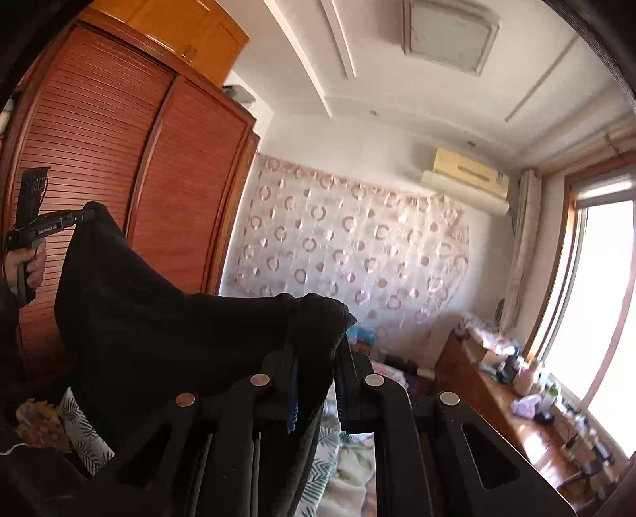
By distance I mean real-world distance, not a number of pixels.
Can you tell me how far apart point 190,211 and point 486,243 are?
2.350 metres

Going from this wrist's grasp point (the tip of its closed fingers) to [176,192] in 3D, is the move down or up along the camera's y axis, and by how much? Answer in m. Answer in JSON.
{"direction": "up", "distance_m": 0.435}

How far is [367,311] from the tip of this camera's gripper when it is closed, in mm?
2122

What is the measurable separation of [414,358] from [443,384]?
41.7 centimetres

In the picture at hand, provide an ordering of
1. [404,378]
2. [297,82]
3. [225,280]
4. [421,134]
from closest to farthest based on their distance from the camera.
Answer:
[404,378]
[297,82]
[421,134]
[225,280]

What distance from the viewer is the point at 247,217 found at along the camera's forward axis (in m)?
2.426

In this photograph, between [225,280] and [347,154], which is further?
[225,280]

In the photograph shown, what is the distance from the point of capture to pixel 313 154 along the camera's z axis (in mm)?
2238

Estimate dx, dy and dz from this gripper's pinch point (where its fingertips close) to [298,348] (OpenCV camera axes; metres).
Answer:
(-0.008, -0.005, -0.035)

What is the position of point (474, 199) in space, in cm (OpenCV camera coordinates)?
(137.7, -61.4, 175.3)

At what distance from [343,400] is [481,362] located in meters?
1.736

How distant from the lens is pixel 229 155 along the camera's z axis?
52.10 inches

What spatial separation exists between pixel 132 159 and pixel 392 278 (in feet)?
6.746

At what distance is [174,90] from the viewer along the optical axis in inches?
28.84

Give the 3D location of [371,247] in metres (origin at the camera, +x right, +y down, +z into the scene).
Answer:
(0.485, -0.201, 2.136)

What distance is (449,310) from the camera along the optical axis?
195.4 centimetres

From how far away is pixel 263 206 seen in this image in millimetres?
2376

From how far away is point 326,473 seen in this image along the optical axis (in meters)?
0.389

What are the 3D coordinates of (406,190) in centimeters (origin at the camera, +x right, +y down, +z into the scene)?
(81.1, -72.3, 203.5)

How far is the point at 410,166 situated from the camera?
2.013m

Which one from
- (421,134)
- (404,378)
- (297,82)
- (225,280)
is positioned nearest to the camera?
(404,378)

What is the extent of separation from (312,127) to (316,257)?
1354 millimetres

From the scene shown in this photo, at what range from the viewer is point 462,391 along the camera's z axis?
4.293 ft

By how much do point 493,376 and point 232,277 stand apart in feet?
8.213

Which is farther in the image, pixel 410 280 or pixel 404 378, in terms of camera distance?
pixel 410 280

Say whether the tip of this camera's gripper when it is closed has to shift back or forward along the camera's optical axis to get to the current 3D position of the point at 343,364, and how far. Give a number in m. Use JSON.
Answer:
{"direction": "back", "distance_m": 0.045}

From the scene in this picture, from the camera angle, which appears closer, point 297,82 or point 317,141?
point 297,82
